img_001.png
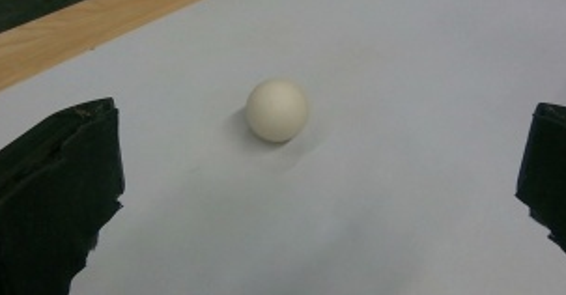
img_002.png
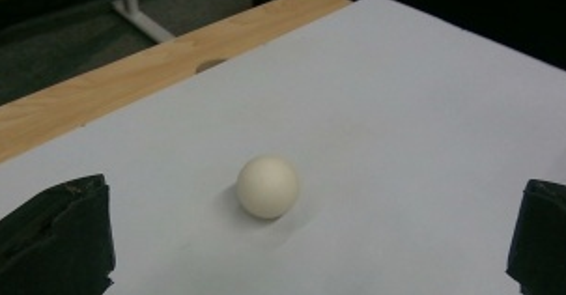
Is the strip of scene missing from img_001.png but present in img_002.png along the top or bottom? top
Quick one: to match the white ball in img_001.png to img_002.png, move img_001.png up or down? down
